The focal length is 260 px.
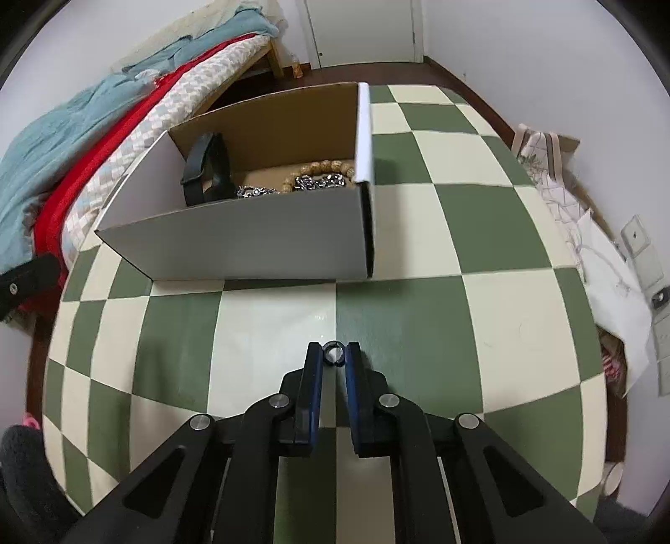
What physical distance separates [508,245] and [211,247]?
0.185 m

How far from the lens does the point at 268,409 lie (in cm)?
7.2

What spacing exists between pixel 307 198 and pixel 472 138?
216mm

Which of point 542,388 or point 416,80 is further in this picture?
point 416,80

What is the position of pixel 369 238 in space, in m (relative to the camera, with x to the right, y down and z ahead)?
(0.016, -0.021, 0.114)

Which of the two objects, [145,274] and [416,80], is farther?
[416,80]

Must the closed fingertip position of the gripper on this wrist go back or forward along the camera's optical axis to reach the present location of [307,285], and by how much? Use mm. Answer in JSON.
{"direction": "forward", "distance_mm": 23}

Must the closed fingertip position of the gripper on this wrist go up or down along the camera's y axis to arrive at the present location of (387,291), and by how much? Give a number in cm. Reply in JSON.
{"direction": "up", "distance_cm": 3.2}

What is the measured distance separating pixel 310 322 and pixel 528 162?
25.60 inches

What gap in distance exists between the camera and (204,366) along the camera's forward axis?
13.8 centimetres

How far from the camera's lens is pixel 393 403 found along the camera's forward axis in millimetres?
75

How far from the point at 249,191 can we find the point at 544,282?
23.4cm

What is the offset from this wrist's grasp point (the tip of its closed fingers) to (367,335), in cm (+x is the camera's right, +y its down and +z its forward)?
(1.7, -1.0, 0.4)

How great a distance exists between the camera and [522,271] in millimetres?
134

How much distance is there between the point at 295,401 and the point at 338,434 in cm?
5.1

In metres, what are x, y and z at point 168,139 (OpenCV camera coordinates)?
(-0.149, -0.131, 0.170)

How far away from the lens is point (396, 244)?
15.7 cm

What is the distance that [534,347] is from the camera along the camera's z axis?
0.367 feet

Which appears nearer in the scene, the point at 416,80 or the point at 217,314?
the point at 217,314

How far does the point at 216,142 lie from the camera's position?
0.172 meters

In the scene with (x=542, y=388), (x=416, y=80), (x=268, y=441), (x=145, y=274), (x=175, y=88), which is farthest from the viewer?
(x=416, y=80)

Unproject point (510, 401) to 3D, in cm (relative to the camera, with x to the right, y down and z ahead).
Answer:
(9.4, 6.2, 10.3)

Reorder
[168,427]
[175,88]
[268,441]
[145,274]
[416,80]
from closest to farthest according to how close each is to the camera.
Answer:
1. [268,441]
2. [168,427]
3. [145,274]
4. [175,88]
5. [416,80]

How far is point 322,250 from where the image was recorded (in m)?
0.124

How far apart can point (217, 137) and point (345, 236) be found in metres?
0.154

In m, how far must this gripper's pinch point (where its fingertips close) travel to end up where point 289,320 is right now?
0.034

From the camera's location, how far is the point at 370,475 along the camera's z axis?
0.100 m
